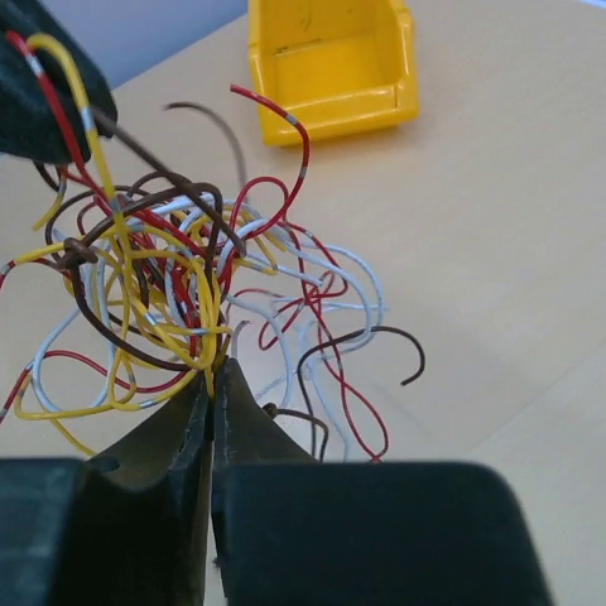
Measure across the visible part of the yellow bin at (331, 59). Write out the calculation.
Real size ≈ 12.0 cm
Edges: (251, 70), (415, 70)
Size in the image = 415 - 251 = 164 px
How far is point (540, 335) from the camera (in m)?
0.28
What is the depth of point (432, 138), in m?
0.39
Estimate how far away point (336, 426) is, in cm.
28.3
